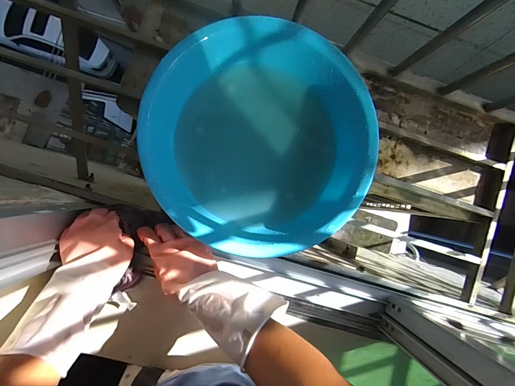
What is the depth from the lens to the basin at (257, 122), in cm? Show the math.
Edges: (257, 15), (257, 258)
Actual span parallel to the image plane ≈ 37.8 cm
Span in pixels = 258 − 15 = 243 px
Focal length ≈ 280 px
Distance = focal length × actual span / span in pixels = 280 × 37.8 / 243 = 43.6 cm
